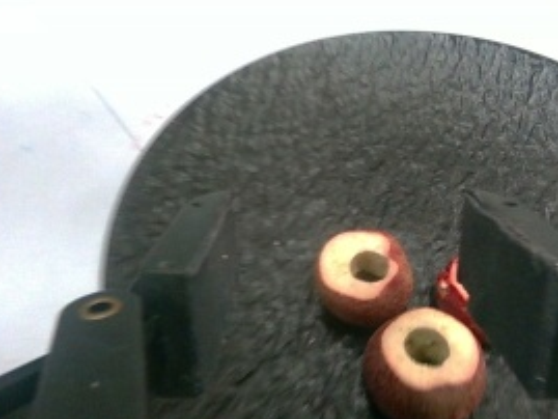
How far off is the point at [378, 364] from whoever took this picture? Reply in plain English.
Looks like 11.6 centimetres.
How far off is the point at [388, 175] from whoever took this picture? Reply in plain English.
Looks like 17.5 centimetres.
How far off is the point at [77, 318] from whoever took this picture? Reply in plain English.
Looks like 6.5 centimetres.
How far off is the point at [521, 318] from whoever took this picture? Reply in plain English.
Looks like 7.5 centimetres.
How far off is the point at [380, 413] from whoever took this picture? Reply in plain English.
Looks like 12.2 centimetres.
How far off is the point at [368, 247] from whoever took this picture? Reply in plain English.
Looks like 13.6 centimetres.
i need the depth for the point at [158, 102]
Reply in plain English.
23.2 centimetres or so.
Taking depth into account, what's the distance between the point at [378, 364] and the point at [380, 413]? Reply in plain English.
Around 1.7 centimetres.
